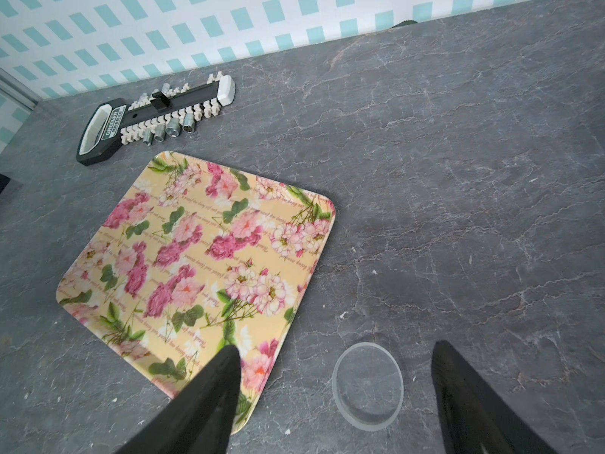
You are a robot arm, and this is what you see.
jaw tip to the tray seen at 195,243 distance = 0.266 m
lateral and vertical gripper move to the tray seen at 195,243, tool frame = 0.166 m to the left, 0.070 m down
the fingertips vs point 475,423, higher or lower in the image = higher
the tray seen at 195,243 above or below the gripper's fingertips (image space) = above
